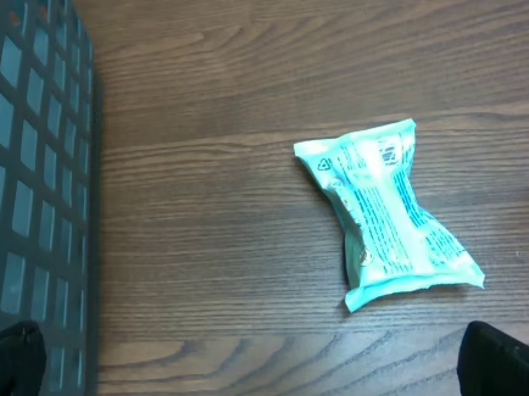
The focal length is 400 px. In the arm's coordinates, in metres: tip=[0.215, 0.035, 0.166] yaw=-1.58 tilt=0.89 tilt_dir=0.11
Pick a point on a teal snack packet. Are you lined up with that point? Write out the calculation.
Teal snack packet: pixel (406, 256)
Going straight down, the gripper lands at: (281, 367)
Error right in the picture ≈ 0.078 m
Error up in the picture ≈ 0.060 m
Picture right, in the arm's axes = (cos(yaw), sin(yaw)) = (cos(-1.58), sin(-1.58)) = (-0.009, -1.000)
Picture up, in the arm's axes = (-sin(yaw), cos(yaw)) = (1.000, -0.009)
Move = error right · picture right + error up · picture up = 0.078 · (-0.009, -1.000) + 0.060 · (1.000, -0.009) = (0.059, -0.079) m
Target = tip + move = (0.215, 0.035) + (0.059, -0.079) = (0.274, -0.044) m
Length of the move = √(0.059² + (-0.079)²) = 0.099 m
Lined up (within 0.02 m)? 0.099 ≥ 0.02, so no
